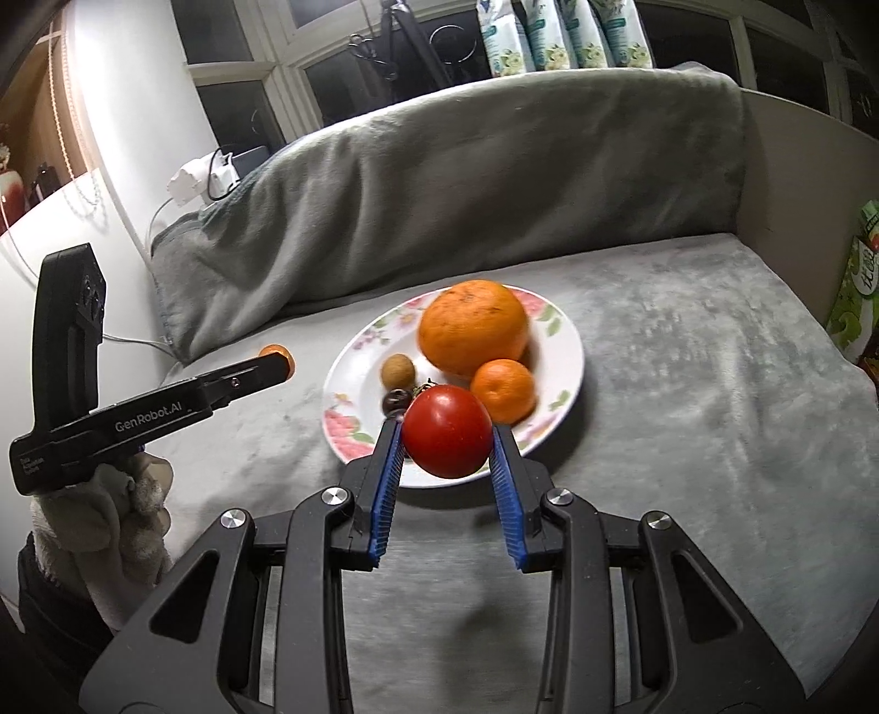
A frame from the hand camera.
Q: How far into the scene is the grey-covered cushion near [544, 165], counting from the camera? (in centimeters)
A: The grey-covered cushion near [544, 165] sits about 27.7 cm away.
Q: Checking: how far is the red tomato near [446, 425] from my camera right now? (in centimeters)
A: Somewhere near 10.4 cm.
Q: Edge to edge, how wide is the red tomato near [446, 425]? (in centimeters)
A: About 3.1 cm, judging by the image.
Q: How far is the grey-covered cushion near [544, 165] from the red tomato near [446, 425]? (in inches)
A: I'd say 11.0 in.
